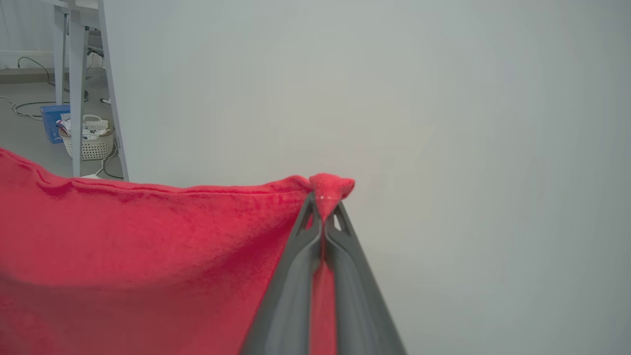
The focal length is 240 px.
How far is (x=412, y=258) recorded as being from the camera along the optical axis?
0.39 m

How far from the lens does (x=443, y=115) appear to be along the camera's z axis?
0.32 m

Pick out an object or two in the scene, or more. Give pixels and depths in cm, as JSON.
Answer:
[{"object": "white basket", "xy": [90, 143], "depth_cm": 127.3}]

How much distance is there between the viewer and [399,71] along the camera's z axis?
0.32 meters

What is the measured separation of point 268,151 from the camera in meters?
0.45

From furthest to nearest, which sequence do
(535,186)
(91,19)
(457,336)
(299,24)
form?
1. (91,19)
2. (457,336)
3. (299,24)
4. (535,186)

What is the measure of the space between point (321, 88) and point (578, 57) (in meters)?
0.31

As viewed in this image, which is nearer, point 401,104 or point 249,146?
point 401,104

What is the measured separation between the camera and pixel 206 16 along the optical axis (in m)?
0.42

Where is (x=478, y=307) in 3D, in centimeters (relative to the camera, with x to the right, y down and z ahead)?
(26.0, 20.8, 37.3)

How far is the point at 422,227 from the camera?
37.0 cm

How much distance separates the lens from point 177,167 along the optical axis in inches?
21.97

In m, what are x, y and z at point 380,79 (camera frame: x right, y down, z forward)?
(0.093, -0.134, 0.336)

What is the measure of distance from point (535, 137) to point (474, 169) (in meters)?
0.07

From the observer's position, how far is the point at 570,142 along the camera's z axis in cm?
27.1

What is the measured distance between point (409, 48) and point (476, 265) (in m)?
0.32

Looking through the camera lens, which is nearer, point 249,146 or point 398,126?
point 398,126

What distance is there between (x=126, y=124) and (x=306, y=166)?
0.49 meters
